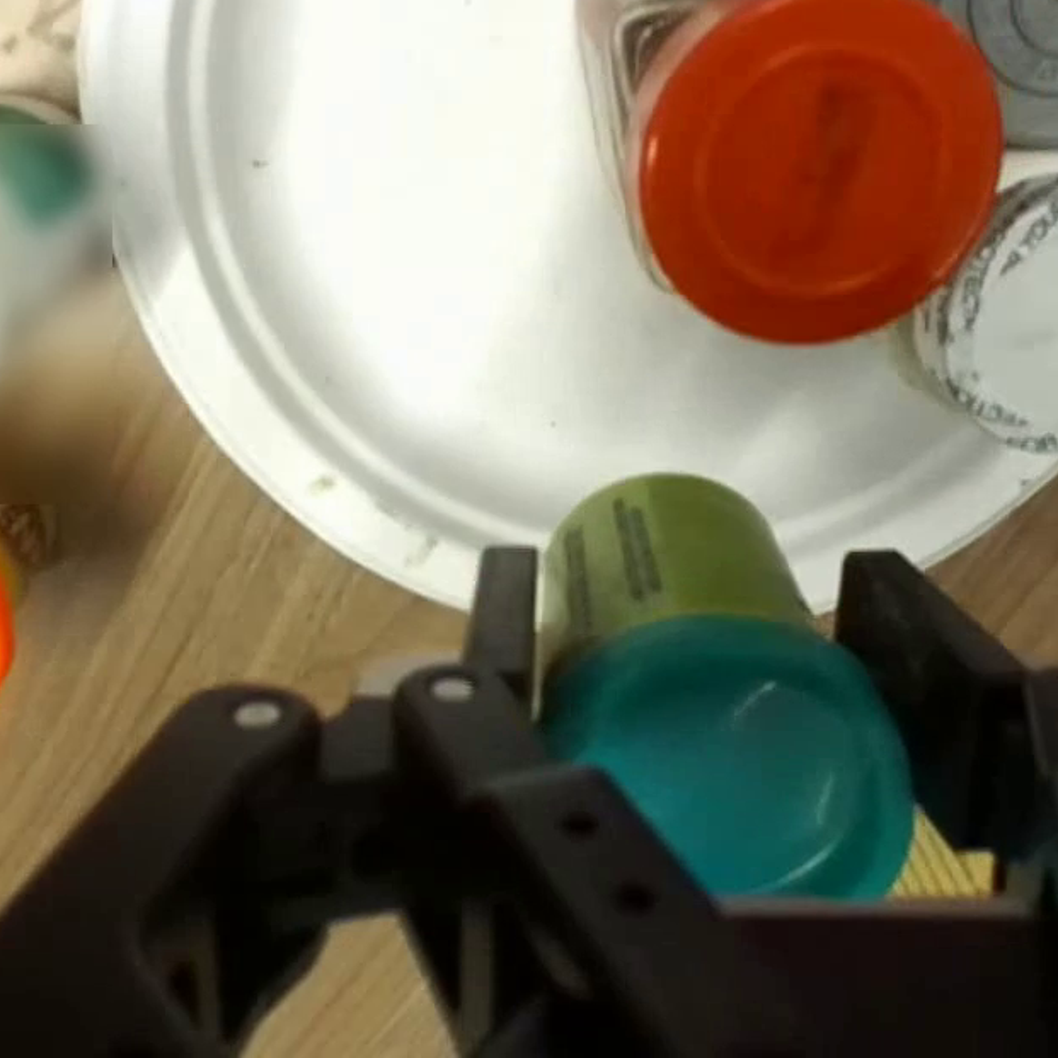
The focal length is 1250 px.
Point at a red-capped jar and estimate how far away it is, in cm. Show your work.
Position in the image: (820, 157)
Edge pixels: (638, 160), (1000, 160)
Apparent size = 1000 - 638 = 362 px
Actual size ≈ 4.3 cm
Depth = focal length * actual size / apparent size = 1250 * 4.3 / 362 = 14.8 cm
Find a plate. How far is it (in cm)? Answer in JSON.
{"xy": [394, 172], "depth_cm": 25.6}
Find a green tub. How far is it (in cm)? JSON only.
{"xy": [735, 752], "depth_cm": 14.6}
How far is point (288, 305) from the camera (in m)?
0.262
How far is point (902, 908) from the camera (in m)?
0.097
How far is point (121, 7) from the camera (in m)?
0.227
